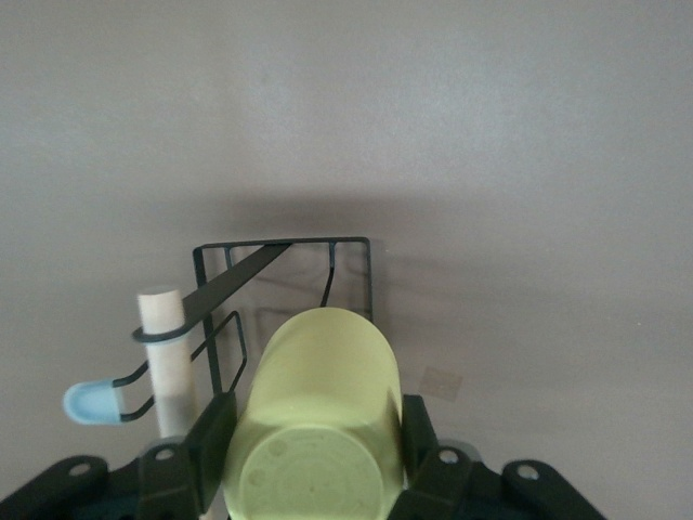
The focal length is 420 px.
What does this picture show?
It shows a black gripper holding a yellowish cup next to a black wire rack on a plain grey surface.

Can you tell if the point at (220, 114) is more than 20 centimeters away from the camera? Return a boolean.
true

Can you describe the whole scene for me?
A black robot gripper holds a pale yellow-green cup with its base facing the camera, against a plain greyish surface. Beside it is a black wire rack with a white cylindrical object in a loop and a light blue tip on one of its arms. Soft shadows fall on the surface behind the rack.

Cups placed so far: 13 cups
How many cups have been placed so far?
So far, 13 cups have been placed.

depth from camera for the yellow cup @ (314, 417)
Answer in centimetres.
~12.0 centimeters

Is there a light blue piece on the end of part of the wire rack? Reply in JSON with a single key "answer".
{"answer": "yes"}

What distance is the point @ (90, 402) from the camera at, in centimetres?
~18.0 centimeters

